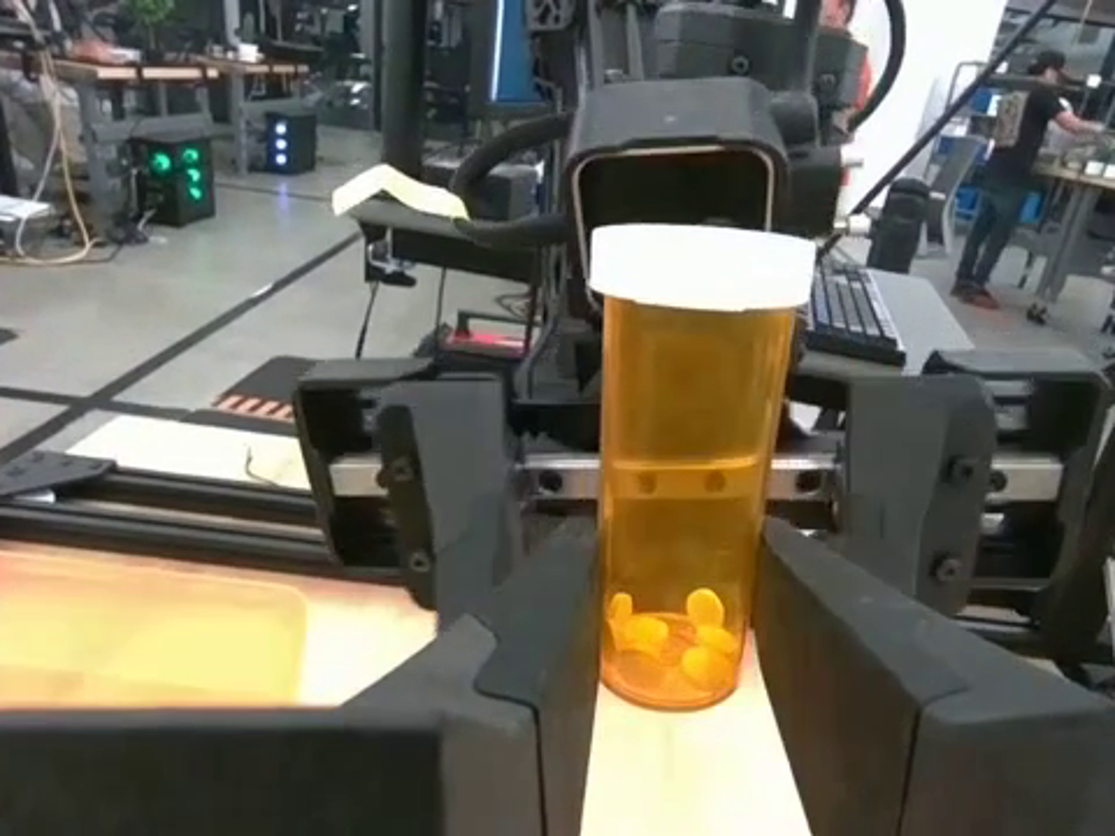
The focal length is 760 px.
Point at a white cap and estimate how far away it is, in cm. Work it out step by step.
Position in the image: (693, 268)
Edges: (591, 268), (811, 268)
Size in the image = 811 − 591 = 220 px
Actual size ≈ 2.4 cm
Distance = focal length × actual size ÷ size in the image = 760 × 2.4 ÷ 220 = 8.3 cm
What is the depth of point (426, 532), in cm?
16.4
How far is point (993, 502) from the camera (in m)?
0.173
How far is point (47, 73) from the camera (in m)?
3.400
